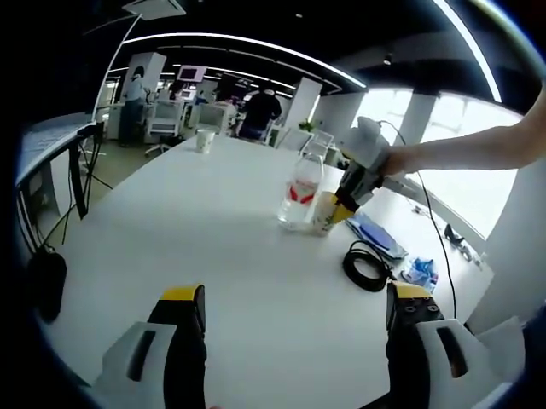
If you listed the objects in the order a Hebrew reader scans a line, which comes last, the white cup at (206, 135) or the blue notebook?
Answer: the white cup
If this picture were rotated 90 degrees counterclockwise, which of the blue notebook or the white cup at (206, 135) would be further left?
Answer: the white cup
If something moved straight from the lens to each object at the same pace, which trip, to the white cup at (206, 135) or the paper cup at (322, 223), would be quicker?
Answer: the paper cup
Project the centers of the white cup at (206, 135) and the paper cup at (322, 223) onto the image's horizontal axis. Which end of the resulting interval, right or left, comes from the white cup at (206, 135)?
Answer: left
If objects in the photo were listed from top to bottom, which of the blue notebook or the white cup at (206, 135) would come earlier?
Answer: the white cup
